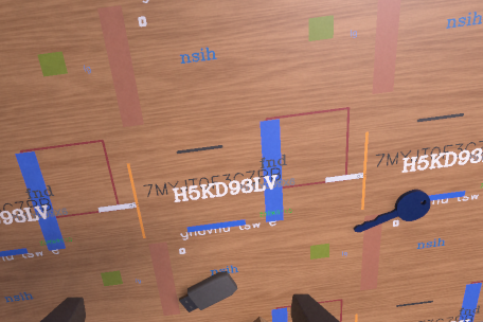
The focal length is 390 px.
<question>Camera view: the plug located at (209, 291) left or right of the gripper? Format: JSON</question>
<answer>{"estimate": "right"}</answer>
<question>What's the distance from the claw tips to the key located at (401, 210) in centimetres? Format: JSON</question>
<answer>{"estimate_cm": 17.8}</answer>
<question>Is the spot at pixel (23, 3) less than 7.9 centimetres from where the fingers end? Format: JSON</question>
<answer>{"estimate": false}</answer>
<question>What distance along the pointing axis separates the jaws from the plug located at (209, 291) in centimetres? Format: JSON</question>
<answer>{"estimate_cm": 9.4}</answer>
